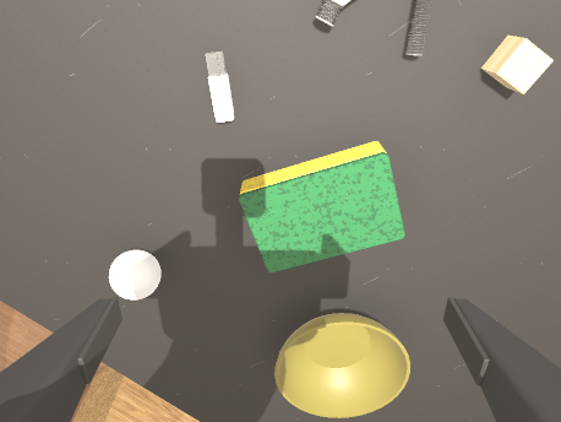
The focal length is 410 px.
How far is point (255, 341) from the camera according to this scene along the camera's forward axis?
41.9 cm

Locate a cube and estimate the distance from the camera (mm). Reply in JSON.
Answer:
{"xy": [517, 64], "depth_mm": 272}

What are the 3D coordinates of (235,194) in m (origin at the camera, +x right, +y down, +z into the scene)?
(-0.037, -0.014, 0.343)

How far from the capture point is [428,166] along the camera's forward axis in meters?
0.332

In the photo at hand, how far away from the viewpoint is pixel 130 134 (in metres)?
0.320

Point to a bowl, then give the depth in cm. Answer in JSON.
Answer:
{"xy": [342, 366], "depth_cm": 42.9}

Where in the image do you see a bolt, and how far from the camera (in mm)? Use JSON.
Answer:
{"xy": [420, 16], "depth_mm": 269}

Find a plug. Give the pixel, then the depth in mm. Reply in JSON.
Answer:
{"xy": [219, 87], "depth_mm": 291}

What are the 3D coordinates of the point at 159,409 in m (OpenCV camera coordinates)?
(-0.414, 0.678, 1.407)

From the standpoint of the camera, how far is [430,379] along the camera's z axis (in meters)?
0.444

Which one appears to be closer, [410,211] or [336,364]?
[410,211]

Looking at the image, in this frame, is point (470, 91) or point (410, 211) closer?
point (470, 91)

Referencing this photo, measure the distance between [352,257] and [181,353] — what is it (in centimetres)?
20.6

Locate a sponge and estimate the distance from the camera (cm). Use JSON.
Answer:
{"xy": [323, 207], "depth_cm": 31.3}

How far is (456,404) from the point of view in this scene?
46.2cm

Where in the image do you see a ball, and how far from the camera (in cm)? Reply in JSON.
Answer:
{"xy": [135, 275], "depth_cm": 33.4}

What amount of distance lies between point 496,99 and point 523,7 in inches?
2.41

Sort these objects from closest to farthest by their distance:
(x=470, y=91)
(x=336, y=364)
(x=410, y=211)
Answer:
(x=470, y=91) < (x=410, y=211) < (x=336, y=364)

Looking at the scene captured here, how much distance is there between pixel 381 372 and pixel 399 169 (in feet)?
0.688

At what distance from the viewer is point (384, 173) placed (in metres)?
0.300

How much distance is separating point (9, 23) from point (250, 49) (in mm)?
167

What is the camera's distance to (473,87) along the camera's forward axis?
0.997 feet

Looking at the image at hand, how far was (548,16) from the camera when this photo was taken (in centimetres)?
28.2
